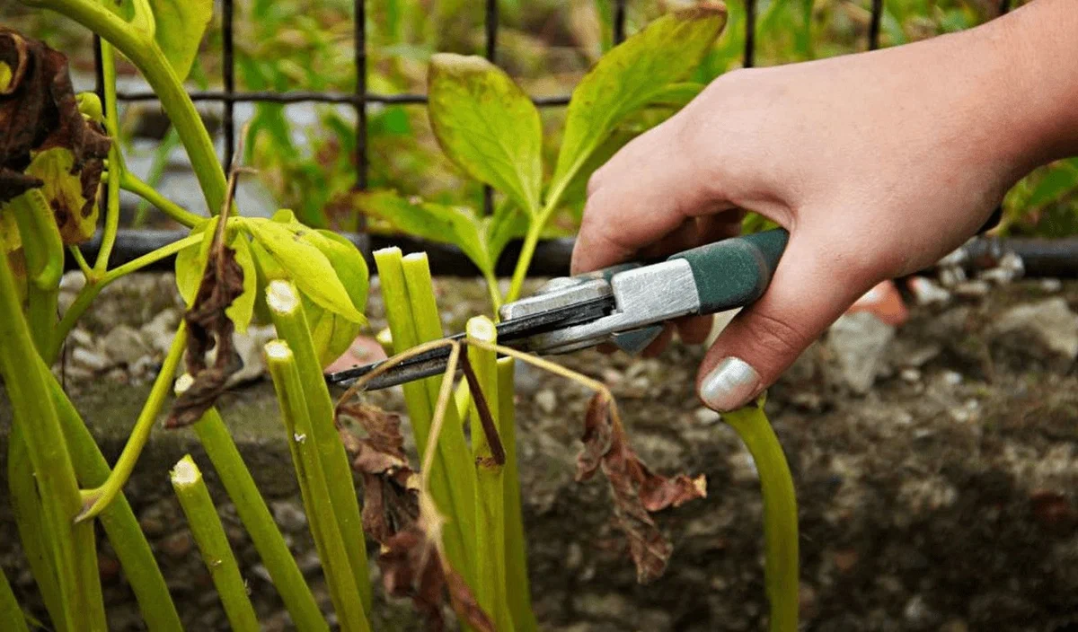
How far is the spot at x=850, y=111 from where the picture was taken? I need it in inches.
Maybe 23.5 in.

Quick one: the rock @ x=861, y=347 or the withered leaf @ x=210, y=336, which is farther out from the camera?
The farther one is the rock.

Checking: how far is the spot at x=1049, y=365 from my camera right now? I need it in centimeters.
About 83.1 cm.

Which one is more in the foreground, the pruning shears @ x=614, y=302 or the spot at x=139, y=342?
The pruning shears @ x=614, y=302 is closer to the camera.

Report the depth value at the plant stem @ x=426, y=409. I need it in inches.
I'd estimate 23.0 in.

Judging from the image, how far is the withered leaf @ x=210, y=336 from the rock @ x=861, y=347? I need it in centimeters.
About 40.0 cm, straight-line.

